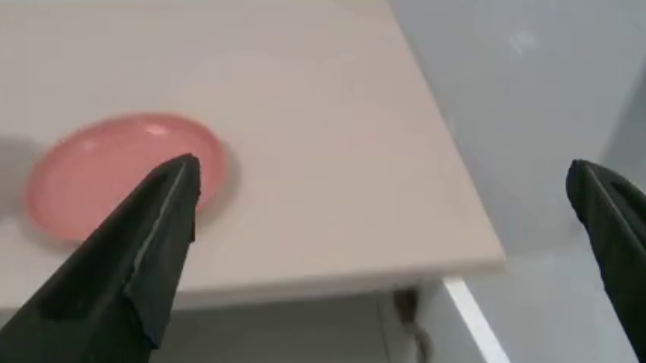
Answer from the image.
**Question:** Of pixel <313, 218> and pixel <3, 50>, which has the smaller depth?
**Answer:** Pixel <313, 218>.

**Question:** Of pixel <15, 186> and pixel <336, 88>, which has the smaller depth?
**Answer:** Pixel <15, 186>.

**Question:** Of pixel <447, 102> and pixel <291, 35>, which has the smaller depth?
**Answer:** Pixel <291, 35>.

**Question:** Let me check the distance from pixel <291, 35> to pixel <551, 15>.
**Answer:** 50.9 centimeters.

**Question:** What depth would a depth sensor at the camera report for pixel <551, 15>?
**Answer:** 87.8 centimeters.

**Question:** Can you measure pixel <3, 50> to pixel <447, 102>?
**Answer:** 74.5 centimeters.

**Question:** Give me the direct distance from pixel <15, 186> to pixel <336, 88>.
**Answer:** 33.6 centimeters.

